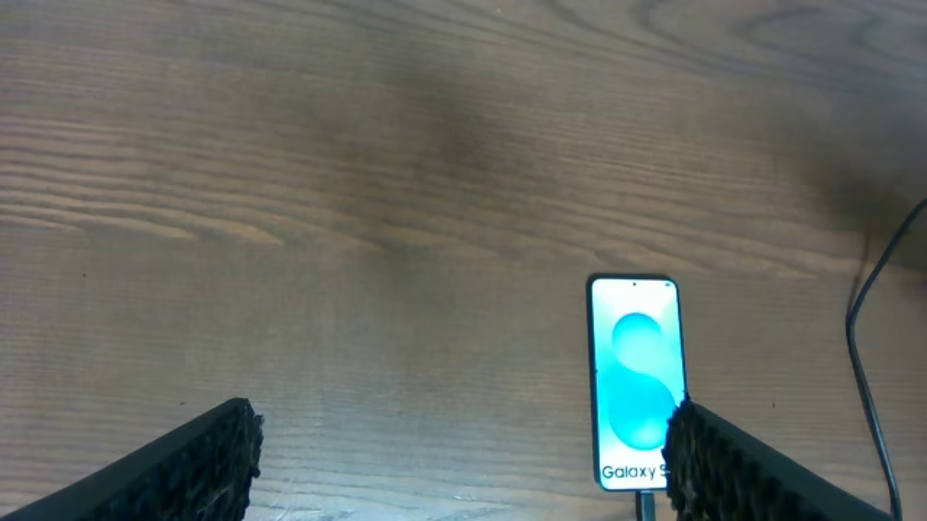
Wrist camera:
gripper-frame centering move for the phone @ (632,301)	right: 12.9 centimeters / down: 11.8 centimeters
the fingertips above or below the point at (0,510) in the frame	above
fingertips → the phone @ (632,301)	30.2 centimeters
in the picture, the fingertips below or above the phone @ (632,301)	below
